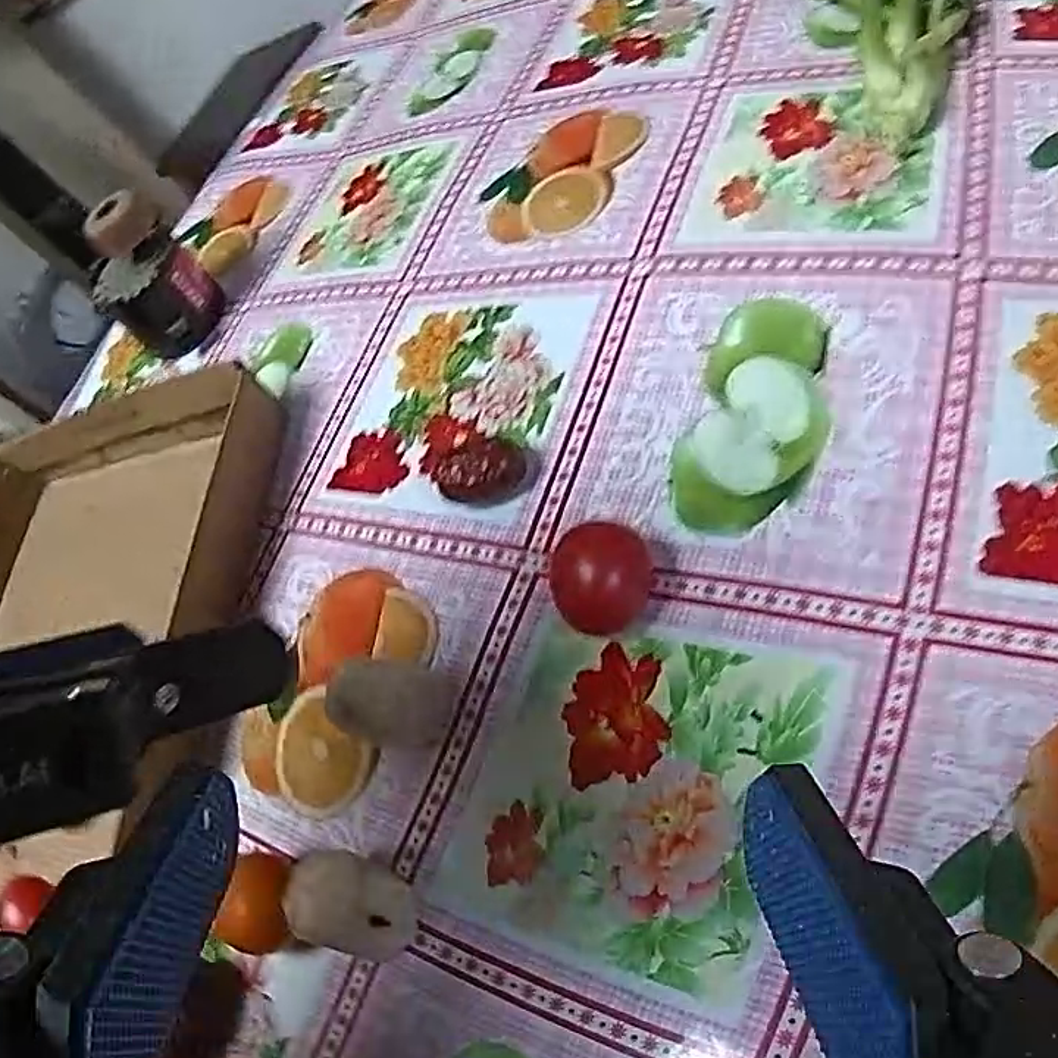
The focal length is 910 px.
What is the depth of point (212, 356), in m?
0.471
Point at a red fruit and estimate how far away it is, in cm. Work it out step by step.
Pixel: (601, 575)
Opposite edges: (601, 520), (601, 637)
Size in the image = 637 − 520 = 117 px
Real size ≈ 3.2 cm
Depth = focal length × real size / size in the image = 910 × 3.2 / 117 = 24.9 cm
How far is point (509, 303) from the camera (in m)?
0.356
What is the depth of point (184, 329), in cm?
46.5
